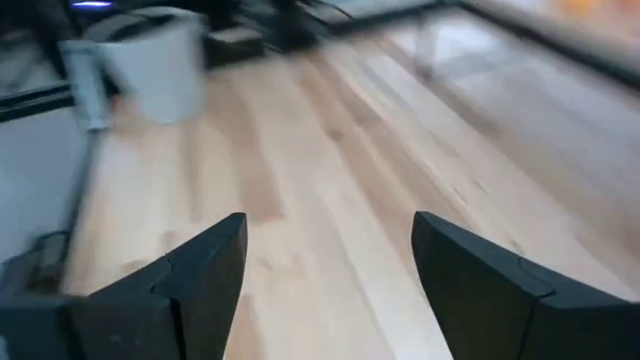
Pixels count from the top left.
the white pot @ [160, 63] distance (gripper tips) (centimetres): 44.9
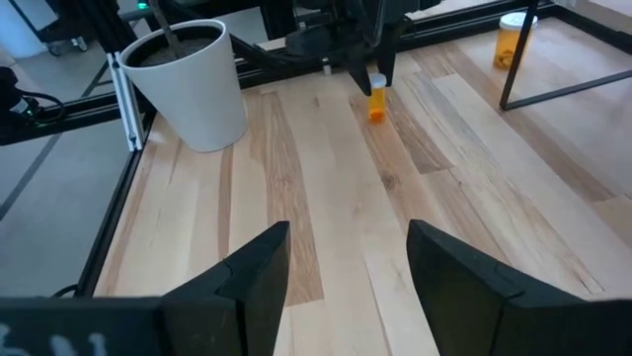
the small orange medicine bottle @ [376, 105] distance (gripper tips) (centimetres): 34.6
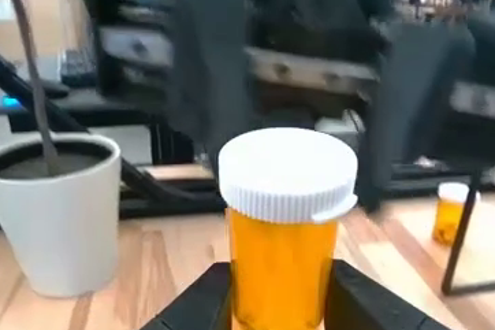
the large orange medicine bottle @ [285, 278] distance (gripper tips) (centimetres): 1.9
